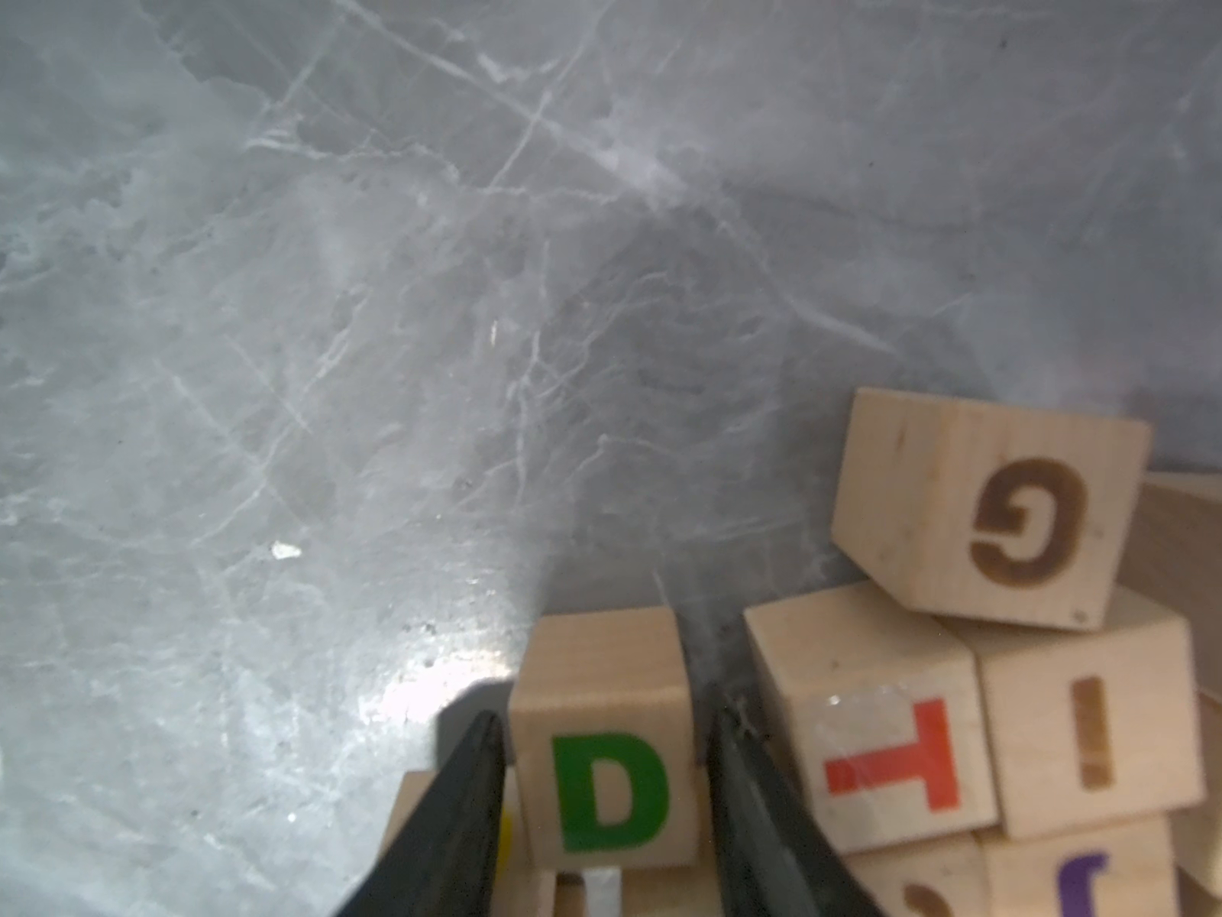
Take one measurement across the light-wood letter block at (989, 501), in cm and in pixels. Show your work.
True size ≈ 2.9 cm
Edge pixels: (975, 617), (1001, 405)
Apparent size = √((1001 − 975)² + (617 − 405)²) = 214 px
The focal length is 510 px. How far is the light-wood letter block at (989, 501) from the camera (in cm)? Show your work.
Distance = focal length × true size / apparent size = 510 × 2.9 / 214 = 6.9 cm
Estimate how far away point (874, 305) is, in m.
0.10
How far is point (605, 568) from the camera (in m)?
0.11
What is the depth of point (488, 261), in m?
0.10
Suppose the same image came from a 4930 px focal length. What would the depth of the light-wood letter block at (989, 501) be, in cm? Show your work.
Distance = focal length × true size / apparent size = 4930 × 2.9 / 214 = 66.8 cm
